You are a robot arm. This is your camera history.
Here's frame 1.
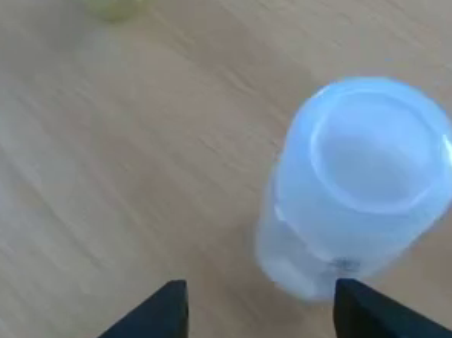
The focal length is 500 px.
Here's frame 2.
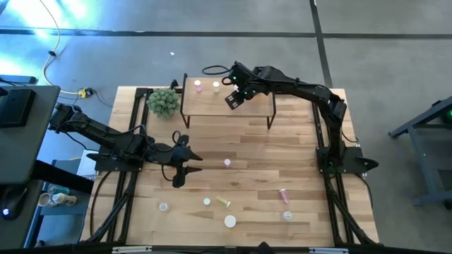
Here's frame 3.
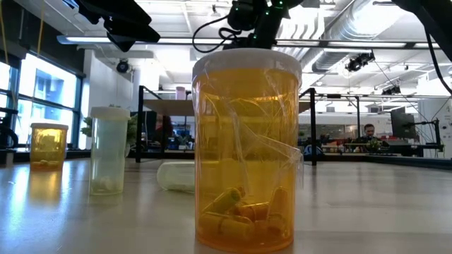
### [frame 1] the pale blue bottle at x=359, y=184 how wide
1.3 inches.

